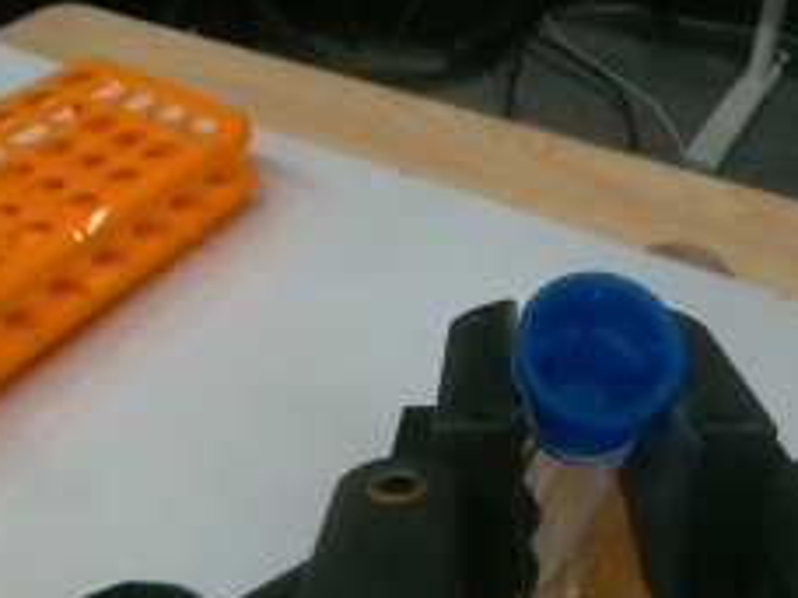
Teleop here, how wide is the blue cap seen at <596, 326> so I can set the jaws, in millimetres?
19mm
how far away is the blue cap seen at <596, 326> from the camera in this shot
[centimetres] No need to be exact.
10cm
